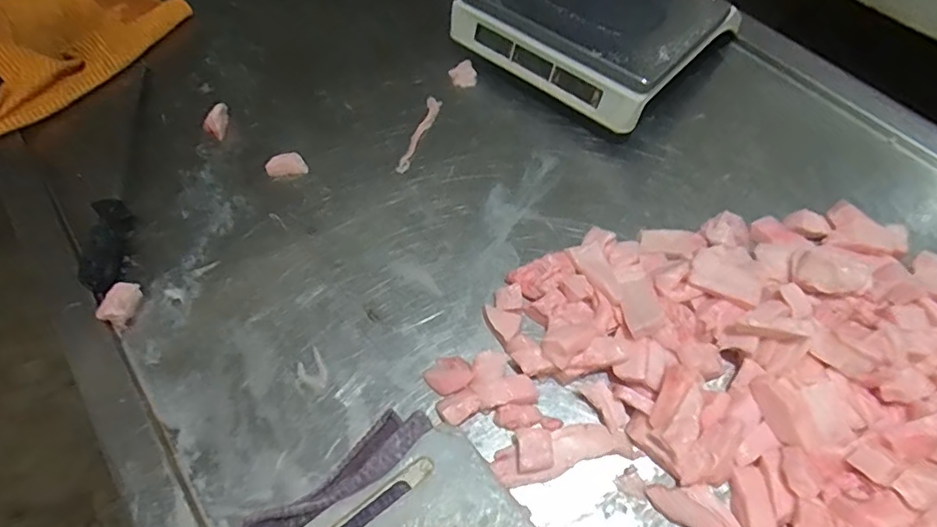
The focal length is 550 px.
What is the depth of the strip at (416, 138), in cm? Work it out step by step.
Opposite edges: (435, 99), (402, 173)
Actual size ~ 11.6 cm
Apparent size = sqrt((435 - 402)**2 + (173 - 99)**2) = 81 px
Depth = focal length * actual size / apparent size = 550 * 11.6 / 81 = 78.8 cm
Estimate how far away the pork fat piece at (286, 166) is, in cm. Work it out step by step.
Opposite edges: (264, 169), (306, 162)
Actual size ~ 5.7 cm
Apparent size = sqrt((306 - 264)**2 + (169 - 162)**2) = 43 px
Depth = focal length * actual size / apparent size = 550 * 5.7 / 43 = 72.9 cm
